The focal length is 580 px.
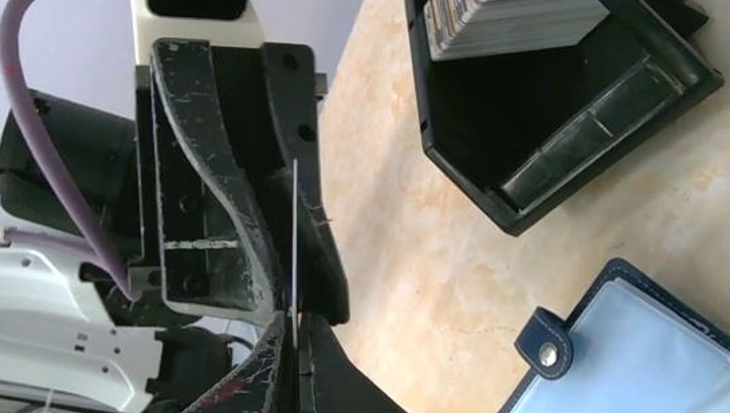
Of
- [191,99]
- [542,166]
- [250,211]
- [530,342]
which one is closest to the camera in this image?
[250,211]

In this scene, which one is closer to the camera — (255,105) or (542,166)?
(255,105)

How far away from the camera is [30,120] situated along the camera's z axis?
0.738 ft

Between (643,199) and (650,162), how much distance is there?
1.8 centimetres

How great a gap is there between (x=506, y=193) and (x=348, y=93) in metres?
0.41

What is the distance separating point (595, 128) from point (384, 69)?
0.36 m

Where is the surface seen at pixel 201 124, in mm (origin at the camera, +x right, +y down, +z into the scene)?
(-56, -28, 195)

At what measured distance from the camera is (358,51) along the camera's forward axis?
68.9cm

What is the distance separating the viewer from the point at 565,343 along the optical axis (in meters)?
0.24

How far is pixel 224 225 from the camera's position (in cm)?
19.0

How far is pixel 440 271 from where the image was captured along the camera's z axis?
0.41m

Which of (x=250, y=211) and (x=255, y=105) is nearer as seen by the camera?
(x=250, y=211)

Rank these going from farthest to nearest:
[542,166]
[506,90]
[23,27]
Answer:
[23,27], [506,90], [542,166]

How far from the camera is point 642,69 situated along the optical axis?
0.25 m

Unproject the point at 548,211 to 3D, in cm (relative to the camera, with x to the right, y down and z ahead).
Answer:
(9.1, 0.3, 29.9)

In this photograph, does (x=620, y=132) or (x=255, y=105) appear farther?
(x=620, y=132)

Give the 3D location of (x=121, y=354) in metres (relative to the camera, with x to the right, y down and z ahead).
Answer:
(-0.199, 0.121, 0.452)

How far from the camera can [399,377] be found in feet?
1.38

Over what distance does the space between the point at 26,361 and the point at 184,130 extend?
337mm

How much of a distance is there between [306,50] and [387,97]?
35.5cm

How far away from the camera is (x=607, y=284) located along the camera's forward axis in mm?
238

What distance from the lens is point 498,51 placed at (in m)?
0.35

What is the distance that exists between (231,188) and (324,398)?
0.10 metres
